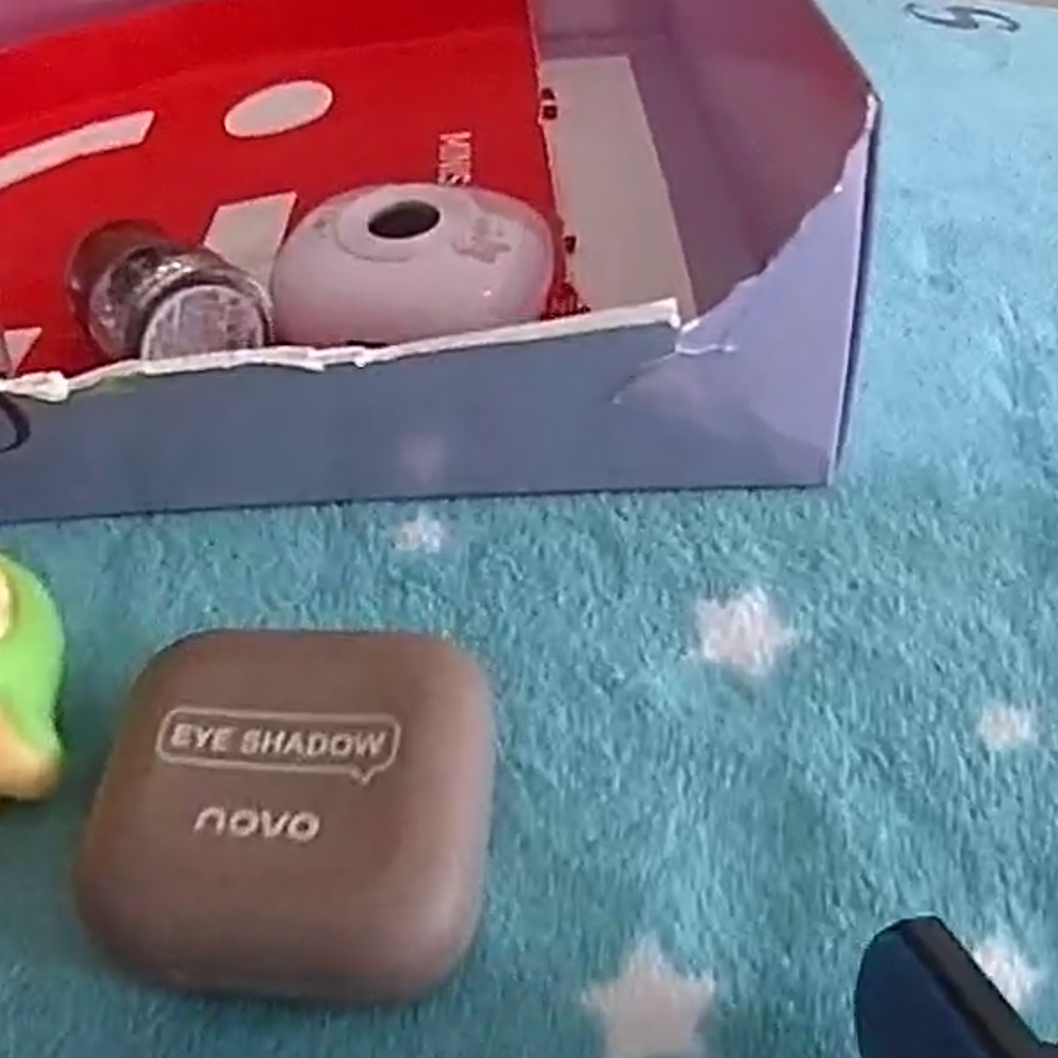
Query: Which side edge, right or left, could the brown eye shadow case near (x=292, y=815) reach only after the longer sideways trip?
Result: Right
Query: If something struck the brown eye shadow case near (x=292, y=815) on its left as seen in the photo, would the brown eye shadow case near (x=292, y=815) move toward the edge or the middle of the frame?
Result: The middle
